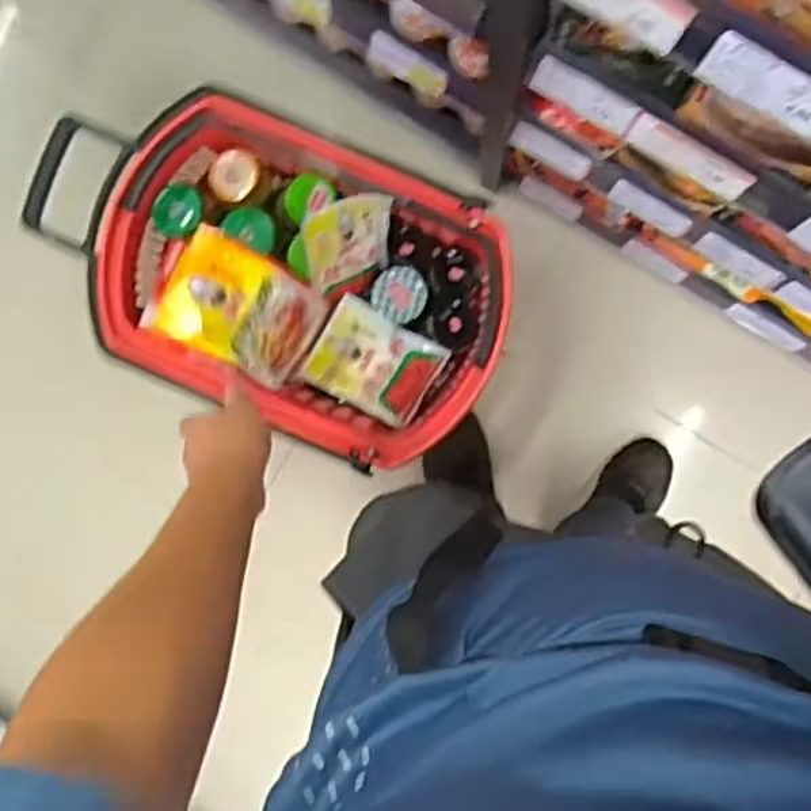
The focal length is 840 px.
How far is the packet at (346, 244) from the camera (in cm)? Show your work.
Edge pixels: (346, 196), (346, 285)
Physical size ~ 10.3 cm
Size in pixels = 285 - 196 = 89 px
Distance from the camera = focal length * physical size / size in pixels = 840 * 10.3 / 89 = 97.2 cm
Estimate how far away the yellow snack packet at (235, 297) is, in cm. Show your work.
Edge pixels: (170, 271), (307, 351)
Physical size ~ 16.7 cm
Size in pixels = sqrt((307 - 170)**2 + (351 - 271)**2) = 159 px
Distance from the camera = focal length * physical size / size in pixels = 840 * 16.7 / 159 = 88.2 cm
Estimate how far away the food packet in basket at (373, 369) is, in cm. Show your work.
Edge pixels: (320, 333), (425, 395)
Physical size ~ 14.9 cm
Size in pixels = sqrt((425 - 320)**2 + (395 - 333)**2) = 122 px
Distance from the camera = focal length * physical size / size in pixels = 840 * 14.9 / 122 = 102.6 cm
